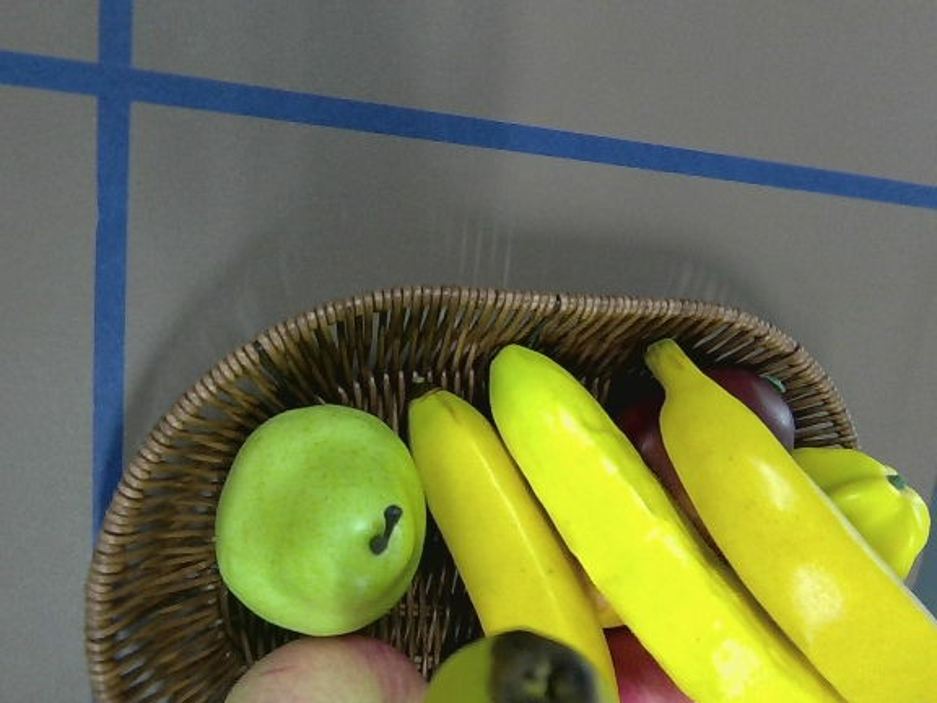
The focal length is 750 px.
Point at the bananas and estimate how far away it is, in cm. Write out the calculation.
Location: (628, 539)
Edge pixels: (608, 603), (693, 532)
Size in the image = sqrt((693 - 608)^2 + (603 - 532)^2) = 111 px
True size: about 3.5 cm
Depth = focal length * true size / size in the image = 750 * 3.5 / 111 = 23.6 cm
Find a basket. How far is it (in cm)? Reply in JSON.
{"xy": [140, 539], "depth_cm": 25.3}
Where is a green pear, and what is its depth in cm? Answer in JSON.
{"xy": [313, 513], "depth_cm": 23.0}
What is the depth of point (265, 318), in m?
0.283
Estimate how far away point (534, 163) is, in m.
0.300
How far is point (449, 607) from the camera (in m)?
0.308
